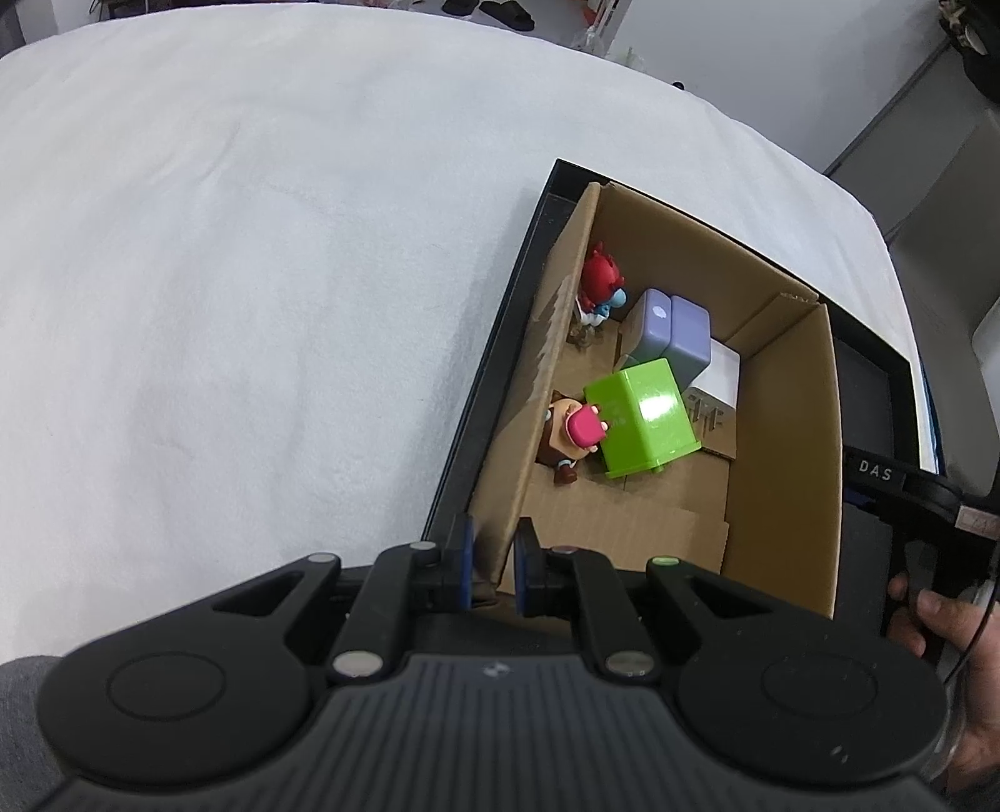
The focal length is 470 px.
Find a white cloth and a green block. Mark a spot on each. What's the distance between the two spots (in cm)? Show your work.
White cloth: pixel (265, 218), depth ≈ 27.7 cm
Green block: pixel (640, 404), depth ≈ 21.3 cm
Gap in the image plane ≈ 26.2 cm
Depth gap = 27.7 - 21.3 = 6.4 cm
Total distance = √(gap in the image plane² + depth gap²) = √(26.2² + 6.4²) = 27.0 cm
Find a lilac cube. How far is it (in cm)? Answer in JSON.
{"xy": [689, 350], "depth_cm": 23.5}
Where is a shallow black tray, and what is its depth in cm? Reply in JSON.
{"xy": [873, 373], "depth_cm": 35.3}
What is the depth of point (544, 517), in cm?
22.7
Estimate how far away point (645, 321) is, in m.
0.239
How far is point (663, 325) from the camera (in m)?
0.240
